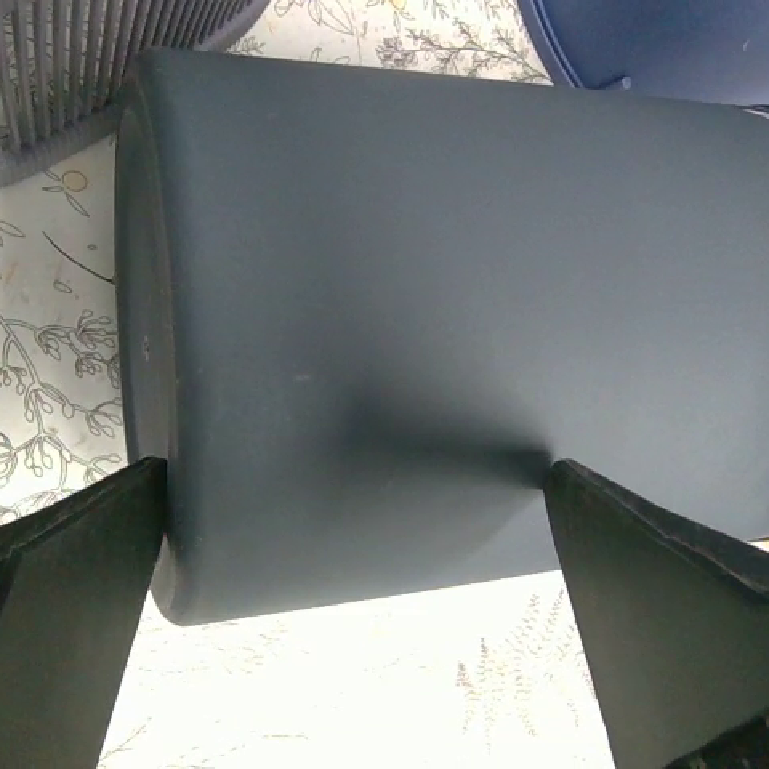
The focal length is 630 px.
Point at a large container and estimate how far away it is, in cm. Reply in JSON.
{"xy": [377, 319], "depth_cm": 12.1}
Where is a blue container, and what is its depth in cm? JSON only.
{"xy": [737, 52], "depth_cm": 30.4}
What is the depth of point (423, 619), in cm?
33.6
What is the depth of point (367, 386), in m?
0.12
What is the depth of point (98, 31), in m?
0.18
